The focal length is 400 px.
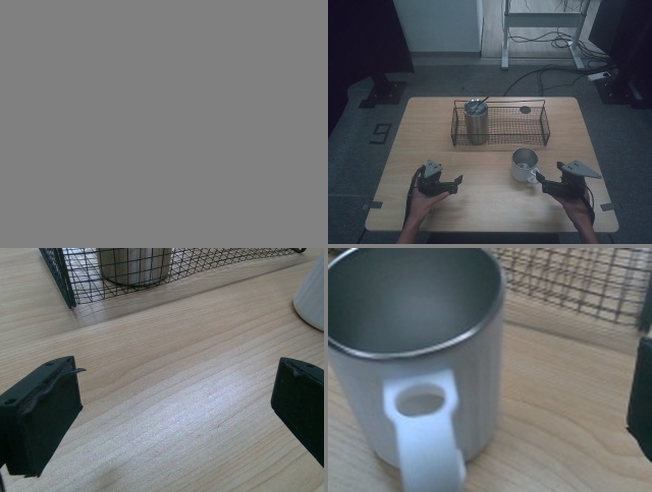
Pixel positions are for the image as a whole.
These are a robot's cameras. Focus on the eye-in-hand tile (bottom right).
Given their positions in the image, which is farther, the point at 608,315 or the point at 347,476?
the point at 608,315

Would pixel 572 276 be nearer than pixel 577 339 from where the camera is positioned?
No

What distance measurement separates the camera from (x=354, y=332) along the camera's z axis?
202mm

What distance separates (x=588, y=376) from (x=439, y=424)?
0.495 feet

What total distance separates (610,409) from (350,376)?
159 mm

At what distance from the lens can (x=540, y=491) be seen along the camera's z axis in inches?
8.55

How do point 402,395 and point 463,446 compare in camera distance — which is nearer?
point 402,395

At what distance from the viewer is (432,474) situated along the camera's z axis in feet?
0.44

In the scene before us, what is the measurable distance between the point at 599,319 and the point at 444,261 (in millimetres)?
140

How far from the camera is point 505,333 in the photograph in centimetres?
29.0

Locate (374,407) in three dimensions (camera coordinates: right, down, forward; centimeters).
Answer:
(-4.9, 1.6, 16.6)

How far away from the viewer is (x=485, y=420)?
0.20m

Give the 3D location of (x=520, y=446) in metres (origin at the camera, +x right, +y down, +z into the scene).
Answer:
(0.016, 0.043, 0.233)

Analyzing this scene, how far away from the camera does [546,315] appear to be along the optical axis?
0.30 metres

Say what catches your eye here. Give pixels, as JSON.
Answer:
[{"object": "mug", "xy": [410, 343]}]

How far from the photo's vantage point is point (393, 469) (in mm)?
223

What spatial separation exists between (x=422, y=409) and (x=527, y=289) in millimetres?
179

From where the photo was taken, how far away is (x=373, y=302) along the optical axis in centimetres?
20.8
